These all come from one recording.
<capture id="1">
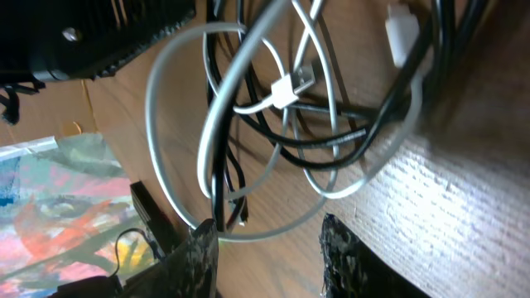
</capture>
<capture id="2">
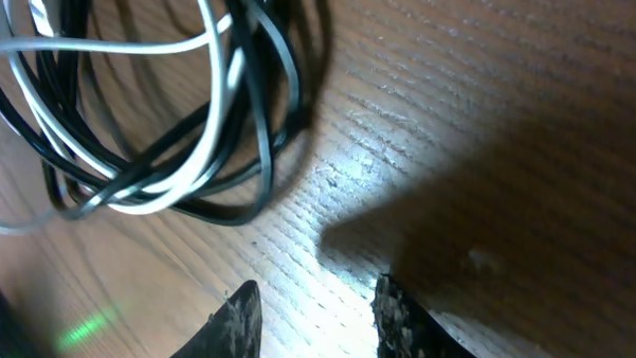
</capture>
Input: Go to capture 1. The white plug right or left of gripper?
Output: Right
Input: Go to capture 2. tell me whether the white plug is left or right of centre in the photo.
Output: Left
